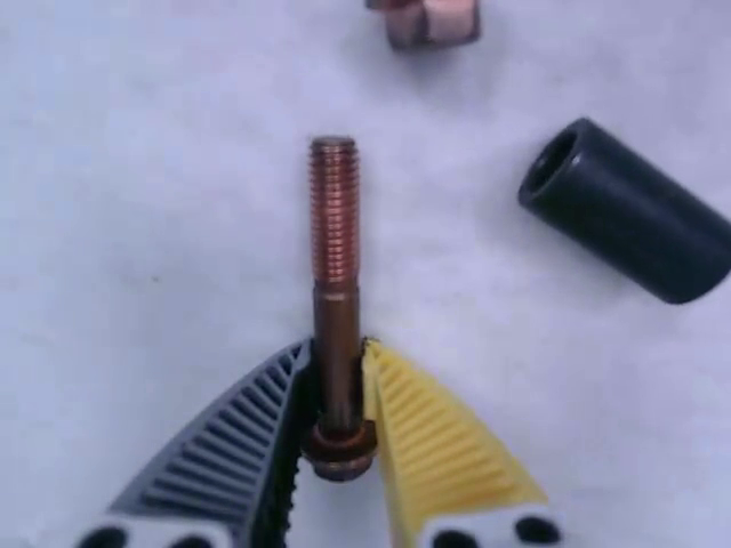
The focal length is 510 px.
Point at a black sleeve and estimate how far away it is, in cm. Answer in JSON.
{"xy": [623, 212], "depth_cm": 8.5}
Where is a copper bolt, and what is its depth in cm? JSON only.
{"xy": [335, 285], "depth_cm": 10.2}
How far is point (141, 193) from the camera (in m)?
0.107
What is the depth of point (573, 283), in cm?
10.7
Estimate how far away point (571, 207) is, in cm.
8.6
